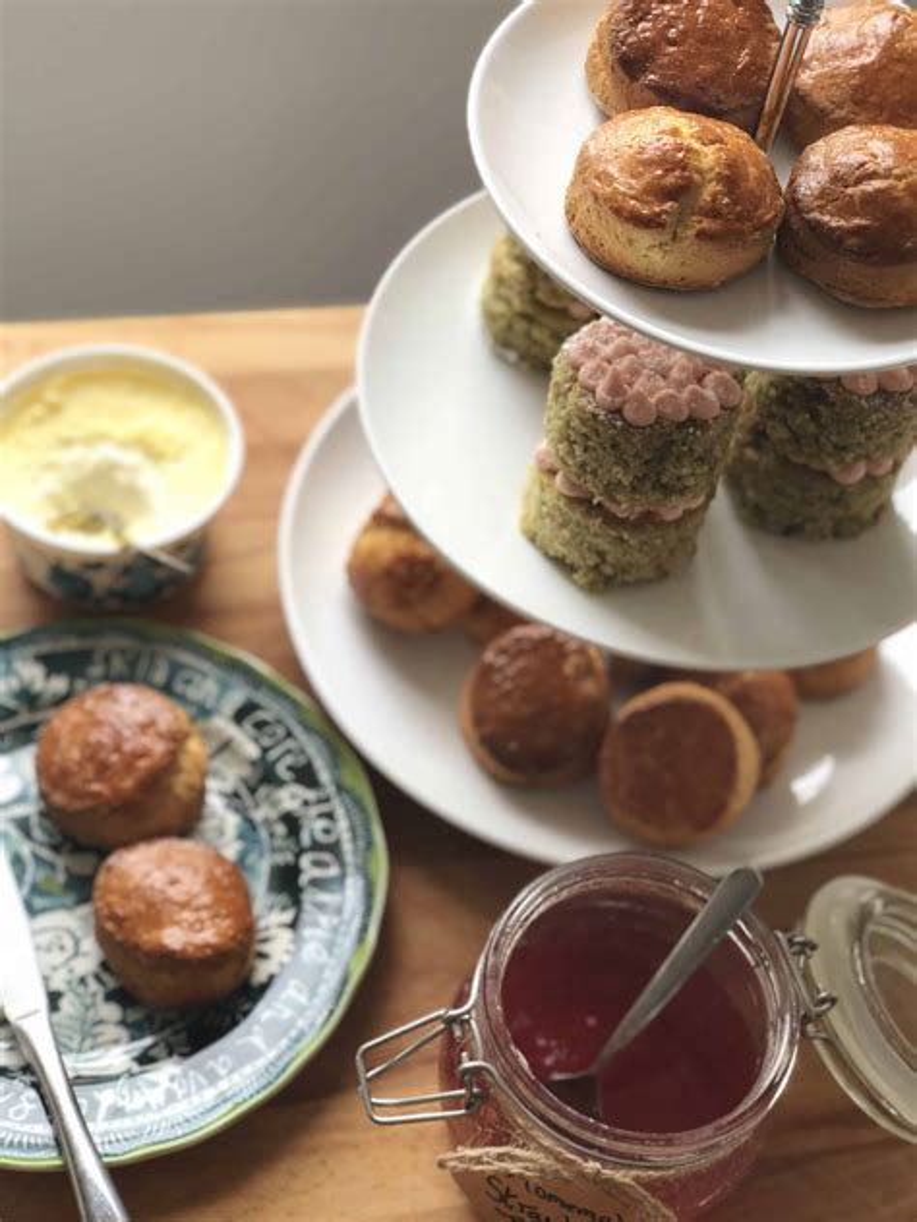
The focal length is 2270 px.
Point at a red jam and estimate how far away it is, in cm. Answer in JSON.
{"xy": [596, 996], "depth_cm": 65.1}
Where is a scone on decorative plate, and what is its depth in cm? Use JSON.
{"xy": [120, 766], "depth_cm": 69.5}
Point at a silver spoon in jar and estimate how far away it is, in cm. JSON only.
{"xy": [674, 971], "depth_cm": 62.0}
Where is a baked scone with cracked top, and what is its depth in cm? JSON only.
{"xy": [674, 200], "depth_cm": 54.5}
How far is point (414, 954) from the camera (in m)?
0.710
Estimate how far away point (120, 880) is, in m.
0.676
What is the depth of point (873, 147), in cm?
54.8
